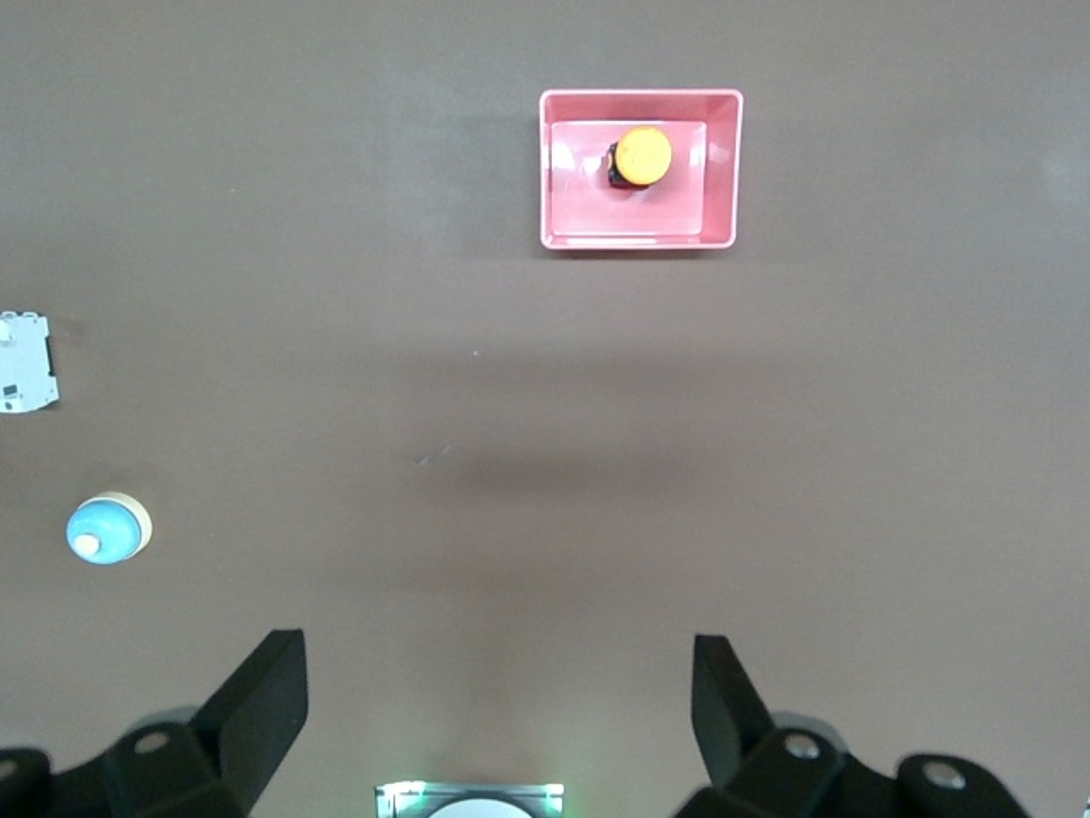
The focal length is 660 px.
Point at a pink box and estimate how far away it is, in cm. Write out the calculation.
Position in the image: (687, 212)
Edge pixels: (641, 91), (641, 247)
Size in pixels = 247 - 91 = 156 px
Real size ~ 11.8 cm
Distance from the camera = focal length * real size / size in pixels = 660 * 11.8 / 156 = 49.9 cm
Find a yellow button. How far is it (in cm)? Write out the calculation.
Position in the image: (644, 152)
Edge pixels: (643, 126), (643, 184)
Size in pixels = 184 - 126 = 58 px
Real size ~ 3.8 cm
Distance from the camera = focal length * real size / size in pixels = 660 * 3.8 / 58 = 43.2 cm
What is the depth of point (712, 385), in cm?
58.7
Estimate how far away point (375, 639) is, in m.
0.64
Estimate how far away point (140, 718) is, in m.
0.66
